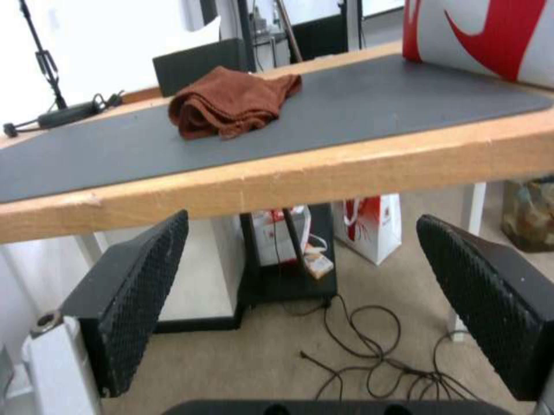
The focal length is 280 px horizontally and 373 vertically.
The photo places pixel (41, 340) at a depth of 6 cm.
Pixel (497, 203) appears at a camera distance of 156 cm.
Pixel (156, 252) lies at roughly 10 cm from the camera.
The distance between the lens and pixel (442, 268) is 11 cm.
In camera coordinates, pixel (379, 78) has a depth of 45 cm.
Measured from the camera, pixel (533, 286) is 8 cm away.
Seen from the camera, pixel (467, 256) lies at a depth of 9 cm.
